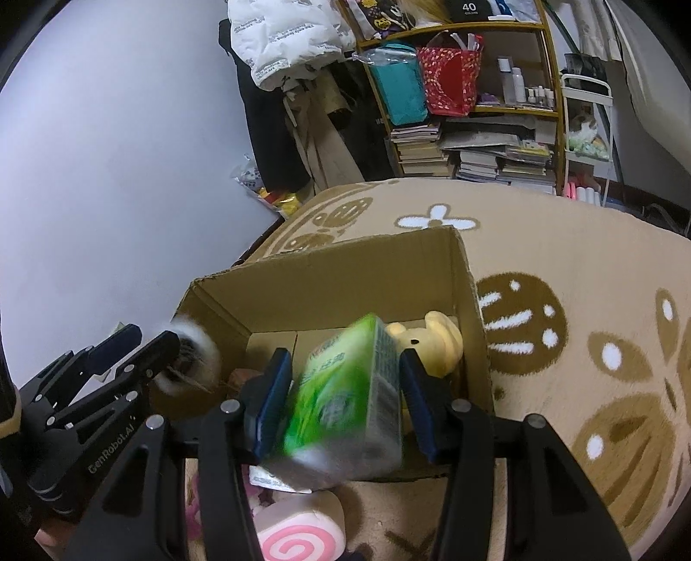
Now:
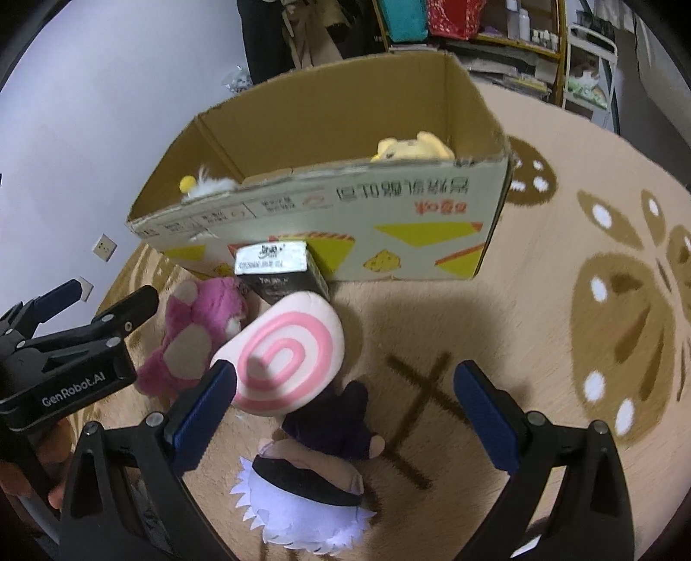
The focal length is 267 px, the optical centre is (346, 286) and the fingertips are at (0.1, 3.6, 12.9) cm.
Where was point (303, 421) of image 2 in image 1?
out of view
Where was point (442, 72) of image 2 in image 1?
[447, 249]
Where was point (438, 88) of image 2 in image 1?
[443, 264]
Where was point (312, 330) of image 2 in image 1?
[319, 536]
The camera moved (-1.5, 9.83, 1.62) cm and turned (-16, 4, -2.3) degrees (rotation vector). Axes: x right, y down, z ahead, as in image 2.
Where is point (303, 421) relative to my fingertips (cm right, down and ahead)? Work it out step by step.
In image 1: out of view, so can't triangulate
Depth ≈ 13.6 cm
Right of the camera ≈ -2.4 cm
Down from the camera ≈ 7.6 cm
From the fingertips = (right, down, depth) - fingertips = (-2.4, 7.6, 13.6) - (0.1, 3.6, 12.9) = (-2.5, 4.0, 0.7) cm
Between the fingers? no
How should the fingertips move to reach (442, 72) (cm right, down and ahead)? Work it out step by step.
In image 1: (447, 249)
Lens distortion: too large to triangulate
Depth ≈ 14.9 cm
Right of the camera ≈ 7.6 cm
Down from the camera ≈ -16.9 cm
From the fingertips = (right, down, depth) - fingertips = (7.6, -16.9, 14.9) - (0.1, 3.6, 12.9) = (7.5, -20.5, 2.0) cm
Between the fingers? no
